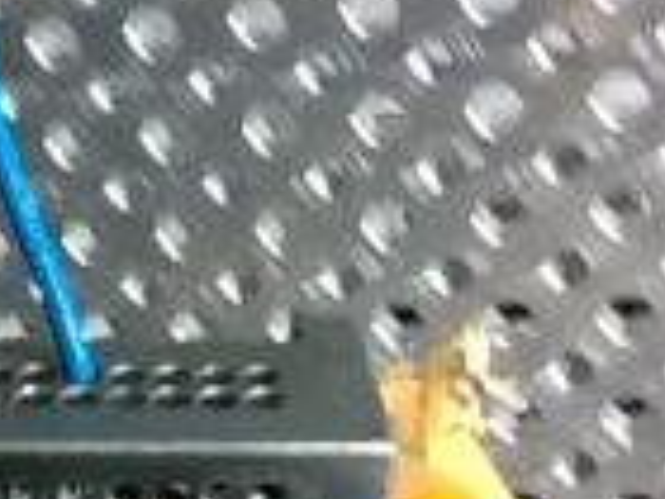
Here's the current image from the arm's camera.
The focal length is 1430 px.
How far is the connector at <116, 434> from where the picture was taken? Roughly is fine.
About 4 in.
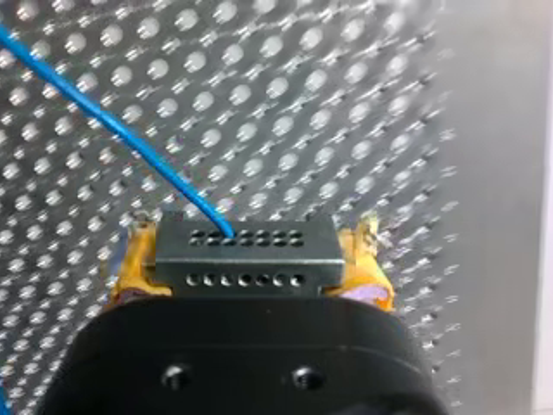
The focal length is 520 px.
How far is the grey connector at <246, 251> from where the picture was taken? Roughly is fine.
About 4 in.
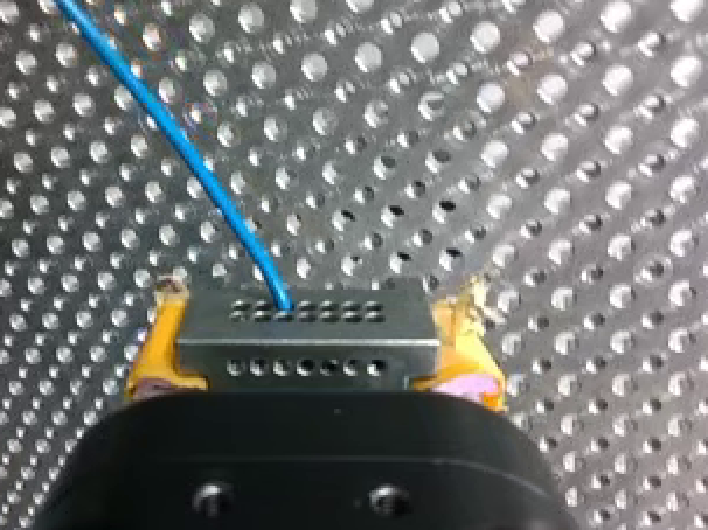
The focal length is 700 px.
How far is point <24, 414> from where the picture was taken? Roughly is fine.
About 15 in.
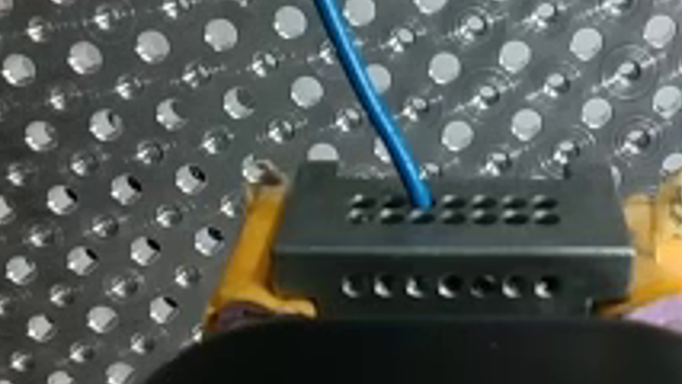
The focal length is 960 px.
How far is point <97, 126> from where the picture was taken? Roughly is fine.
About 12 in.
